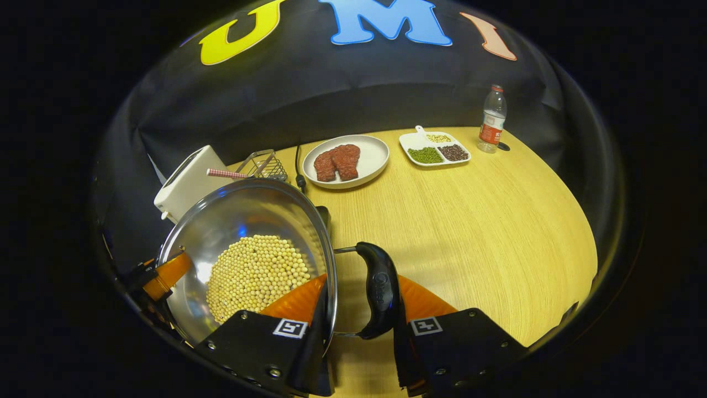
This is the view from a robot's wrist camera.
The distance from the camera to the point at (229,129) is 44.6 centimeters.
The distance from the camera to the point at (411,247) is 24.9 centimeters.
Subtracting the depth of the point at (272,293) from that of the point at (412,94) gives 25.3 centimeters.
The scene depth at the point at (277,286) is 15.7 centimeters.
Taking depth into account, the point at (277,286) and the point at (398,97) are 55.2 centimeters apart.
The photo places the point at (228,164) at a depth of 56.1 centimeters.
